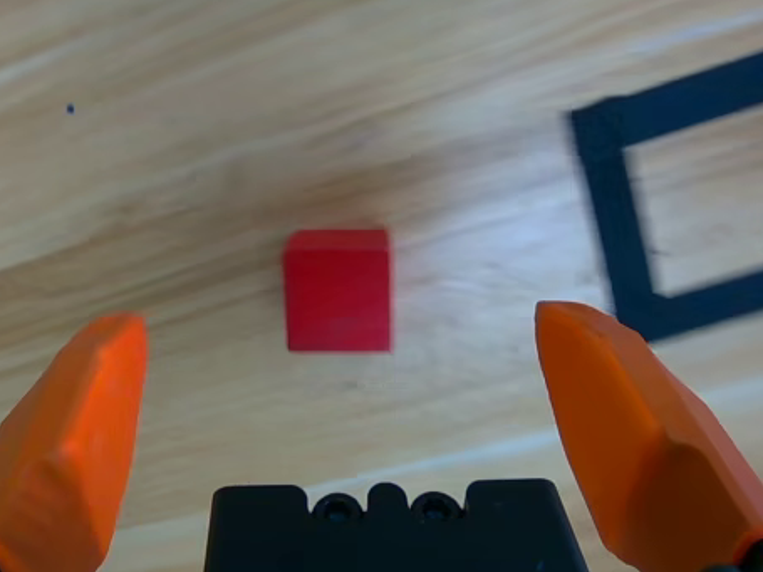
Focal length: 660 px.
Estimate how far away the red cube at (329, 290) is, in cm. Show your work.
True size ~ 3.8 cm
Edges: (284, 290), (393, 290)
Size in pixels = 393 - 284 = 109 px
Distance from the camera = focal length * true size / size in pixels = 660 * 3.8 / 109 = 23.0 cm
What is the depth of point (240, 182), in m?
0.274
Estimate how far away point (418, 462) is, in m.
0.301
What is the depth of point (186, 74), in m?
0.265
